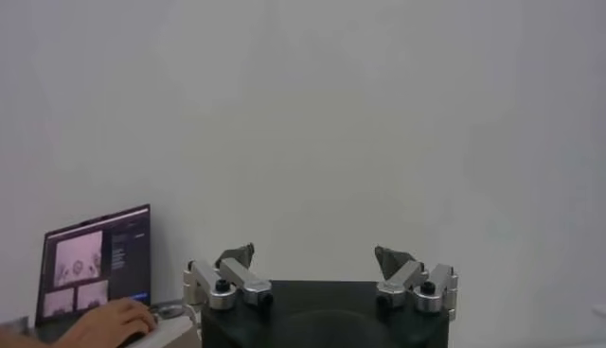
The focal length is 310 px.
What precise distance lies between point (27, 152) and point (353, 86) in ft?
3.131

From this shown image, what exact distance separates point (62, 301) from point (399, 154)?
0.886 m

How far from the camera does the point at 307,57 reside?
2.297 feet

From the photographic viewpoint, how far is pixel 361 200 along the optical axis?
65.6 cm

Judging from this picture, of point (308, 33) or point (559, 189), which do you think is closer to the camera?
point (559, 189)

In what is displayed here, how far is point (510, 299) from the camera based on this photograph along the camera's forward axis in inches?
22.77

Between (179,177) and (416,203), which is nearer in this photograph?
(416,203)

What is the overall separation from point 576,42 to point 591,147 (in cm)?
19.7

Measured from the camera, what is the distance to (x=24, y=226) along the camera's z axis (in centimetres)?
89.0

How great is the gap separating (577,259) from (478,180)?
213 mm

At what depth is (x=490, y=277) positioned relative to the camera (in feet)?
1.932

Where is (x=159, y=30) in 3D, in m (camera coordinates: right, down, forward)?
(-0.377, -0.376, 0.804)

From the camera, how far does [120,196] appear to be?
0.806m

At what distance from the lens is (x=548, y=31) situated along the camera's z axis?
58.1 cm

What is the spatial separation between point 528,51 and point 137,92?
893 millimetres

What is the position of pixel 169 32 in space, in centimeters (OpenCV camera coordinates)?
(-34.6, -36.7, 79.5)

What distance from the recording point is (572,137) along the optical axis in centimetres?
56.3

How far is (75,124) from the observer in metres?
0.859

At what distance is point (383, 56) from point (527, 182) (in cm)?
37.4

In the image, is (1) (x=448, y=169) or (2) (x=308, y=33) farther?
(2) (x=308, y=33)

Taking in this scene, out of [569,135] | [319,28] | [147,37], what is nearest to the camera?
[569,135]

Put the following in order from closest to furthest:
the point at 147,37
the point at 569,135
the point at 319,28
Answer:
the point at 569,135, the point at 319,28, the point at 147,37

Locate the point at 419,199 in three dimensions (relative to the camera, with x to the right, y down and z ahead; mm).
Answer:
(233, 48, 628)
